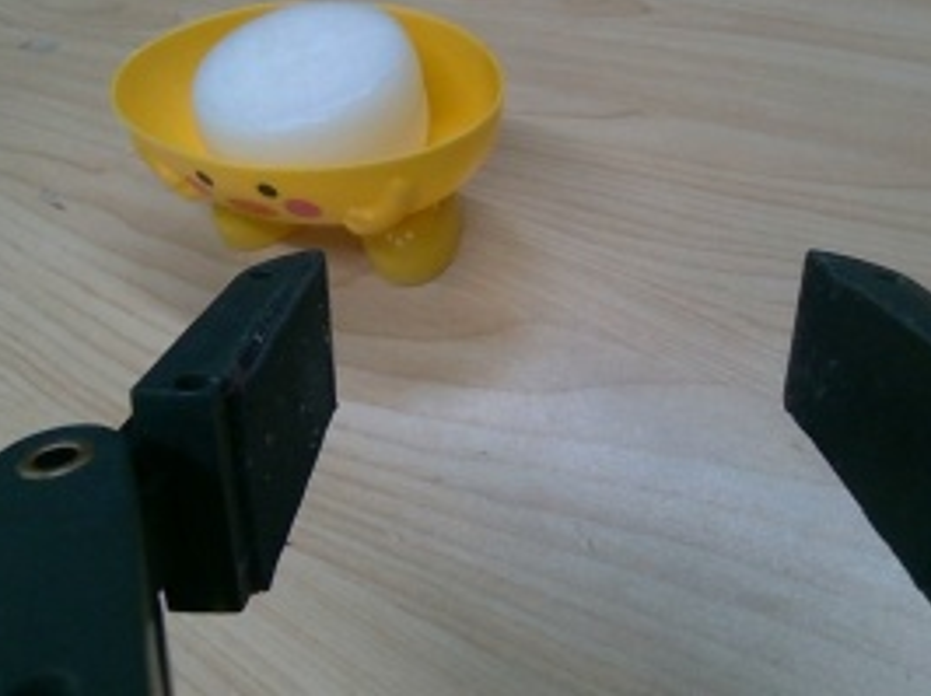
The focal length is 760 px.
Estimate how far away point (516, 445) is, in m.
0.20
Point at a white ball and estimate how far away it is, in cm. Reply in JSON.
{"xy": [306, 89], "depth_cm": 20.1}
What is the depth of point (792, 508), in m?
0.18
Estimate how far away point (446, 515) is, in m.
0.19
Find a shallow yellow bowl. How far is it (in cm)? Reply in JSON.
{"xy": [383, 197], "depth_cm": 19.9}
